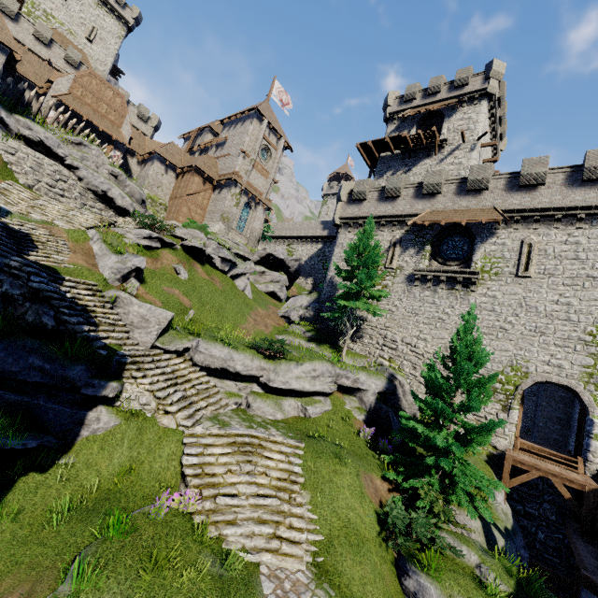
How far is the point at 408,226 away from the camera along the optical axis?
2339 cm

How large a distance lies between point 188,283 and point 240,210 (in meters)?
17.9

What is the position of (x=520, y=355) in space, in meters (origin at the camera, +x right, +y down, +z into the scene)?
(12.81, 3.26, 17.27)

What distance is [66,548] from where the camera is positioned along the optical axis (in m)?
6.21

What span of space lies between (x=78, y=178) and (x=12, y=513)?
20.7 meters

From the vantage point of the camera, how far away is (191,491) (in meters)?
8.30

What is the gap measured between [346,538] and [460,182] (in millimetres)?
22665

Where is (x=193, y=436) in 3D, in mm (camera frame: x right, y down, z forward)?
(-3433, 4501, 9766)

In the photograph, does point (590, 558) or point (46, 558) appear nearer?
point (46, 558)

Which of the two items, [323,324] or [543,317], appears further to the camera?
[323,324]

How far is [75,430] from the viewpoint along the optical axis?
8703 millimetres

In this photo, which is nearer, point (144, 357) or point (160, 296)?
point (144, 357)

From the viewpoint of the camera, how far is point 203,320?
1800 cm

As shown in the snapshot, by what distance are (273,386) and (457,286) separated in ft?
46.6

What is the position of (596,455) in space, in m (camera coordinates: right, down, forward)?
(14.31, 7.52, 14.38)

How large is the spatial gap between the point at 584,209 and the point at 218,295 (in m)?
23.1

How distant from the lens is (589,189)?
17.3 metres

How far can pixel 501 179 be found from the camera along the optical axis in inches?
795

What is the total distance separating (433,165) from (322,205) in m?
50.1

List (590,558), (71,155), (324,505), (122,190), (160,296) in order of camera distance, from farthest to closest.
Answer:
(122,190), (71,155), (160,296), (590,558), (324,505)

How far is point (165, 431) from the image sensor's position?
9.81 m

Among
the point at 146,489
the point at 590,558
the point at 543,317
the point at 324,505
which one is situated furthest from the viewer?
the point at 543,317

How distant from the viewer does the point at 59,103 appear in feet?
83.5
